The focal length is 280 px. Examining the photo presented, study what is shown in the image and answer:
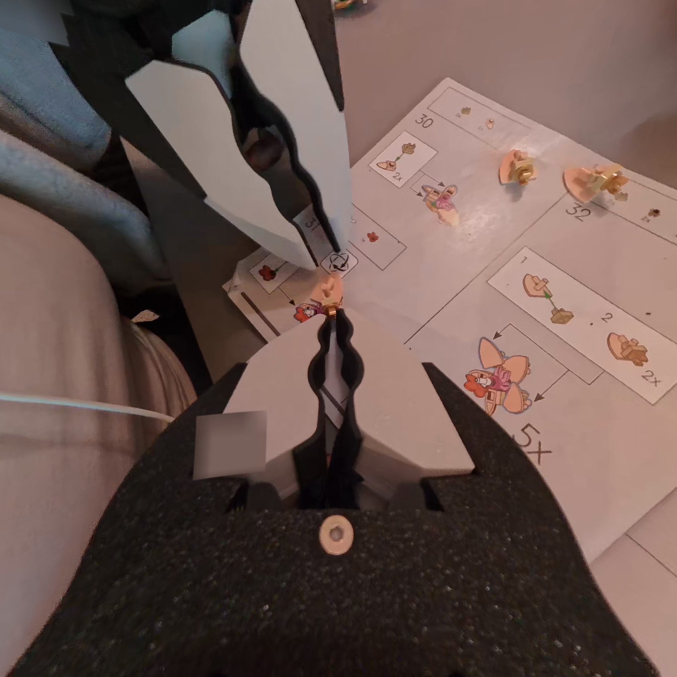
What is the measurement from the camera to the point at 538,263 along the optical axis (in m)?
0.13

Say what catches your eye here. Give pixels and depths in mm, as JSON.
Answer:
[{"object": "booklet", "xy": [476, 256], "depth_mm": 138}, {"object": "peach petal", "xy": [329, 289], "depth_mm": 150}]

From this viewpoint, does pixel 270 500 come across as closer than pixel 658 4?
Yes

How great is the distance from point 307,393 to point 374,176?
140mm

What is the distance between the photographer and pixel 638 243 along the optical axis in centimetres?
12.2

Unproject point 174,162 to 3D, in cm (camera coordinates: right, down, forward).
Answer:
(-6.2, -6.7, 10.8)

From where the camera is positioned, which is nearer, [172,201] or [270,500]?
[270,500]

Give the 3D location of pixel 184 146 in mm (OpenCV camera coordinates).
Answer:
(-58, -72, 107)

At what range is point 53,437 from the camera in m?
0.11

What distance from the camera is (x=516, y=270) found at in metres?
0.13

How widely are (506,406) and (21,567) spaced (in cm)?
17.9

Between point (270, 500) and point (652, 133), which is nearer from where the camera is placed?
point (270, 500)

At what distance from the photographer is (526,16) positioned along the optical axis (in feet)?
0.54

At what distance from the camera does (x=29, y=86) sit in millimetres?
145

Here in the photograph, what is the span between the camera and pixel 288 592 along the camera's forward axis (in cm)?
4.3

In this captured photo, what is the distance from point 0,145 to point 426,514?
0.741 ft

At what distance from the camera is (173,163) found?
0.11 meters

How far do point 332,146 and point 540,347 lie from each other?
0.404 feet
